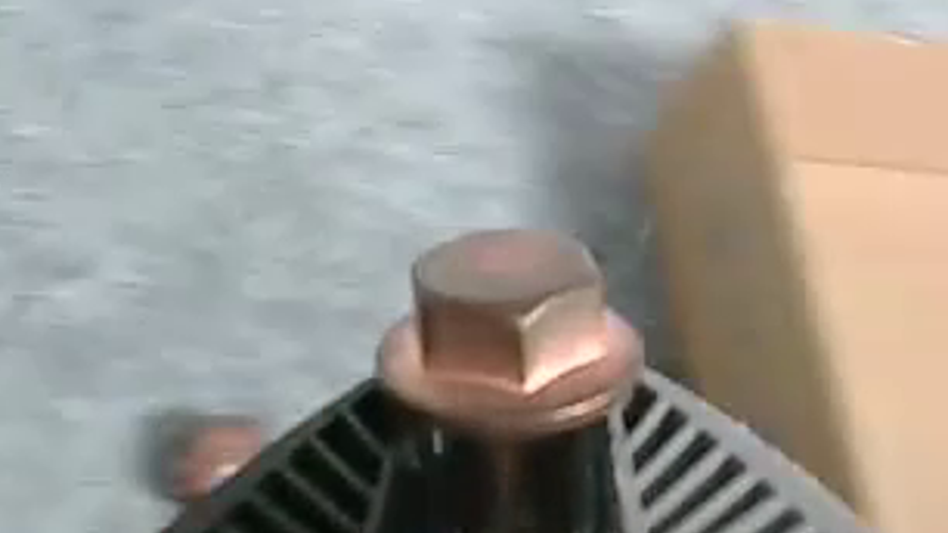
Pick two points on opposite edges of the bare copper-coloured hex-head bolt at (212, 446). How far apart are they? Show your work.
Real size ≈ 2.1 cm
Edges: (167, 492), (243, 416)
Apparent size = √((243 - 167)² + (492 - 416)²) = 107 px
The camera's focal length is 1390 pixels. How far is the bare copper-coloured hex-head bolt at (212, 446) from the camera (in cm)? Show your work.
Distance from the camera = focal length · real size / apparent size = 1390 · 2.1 / 107 = 27.3 cm
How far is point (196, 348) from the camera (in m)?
0.284
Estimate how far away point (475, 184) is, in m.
0.342
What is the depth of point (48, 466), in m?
0.258
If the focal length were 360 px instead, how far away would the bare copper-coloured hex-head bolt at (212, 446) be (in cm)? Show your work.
Distance from the camera = focal length · real size / apparent size = 360 · 2.1 / 107 = 7.1 cm
